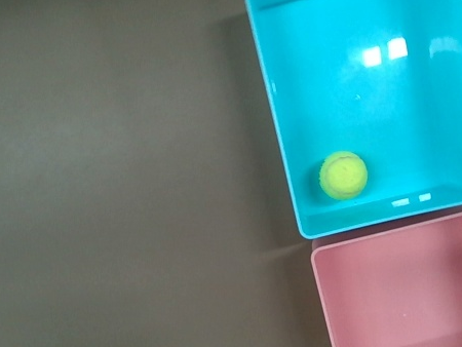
Q: Width of the tennis ball please. Use cm. Write numbers in words.
A: six centimetres
Q: Looking at this photo, what's the depth of the pink bin at pixel (418, 301)? Use cm. Write numbers in words.
A: sixty-two centimetres
Q: Can you tell how far the tennis ball is from the camera? Use cm. Write numbers in words.
A: fifty-two centimetres
